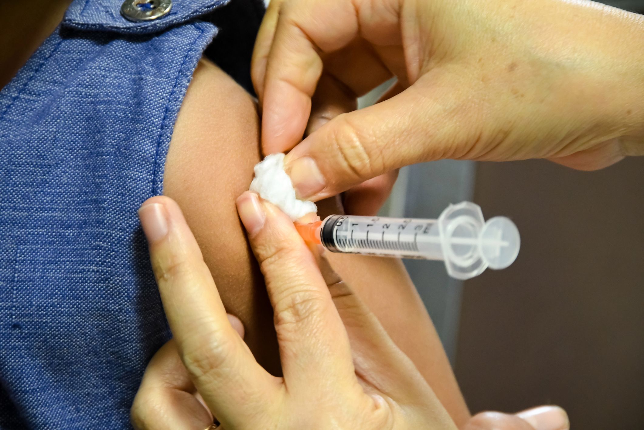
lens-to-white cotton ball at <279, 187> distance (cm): 20.4
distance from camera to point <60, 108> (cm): 19.1
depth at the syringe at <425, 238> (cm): 18.6
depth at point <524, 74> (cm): 20.5
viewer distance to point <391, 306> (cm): 25.2
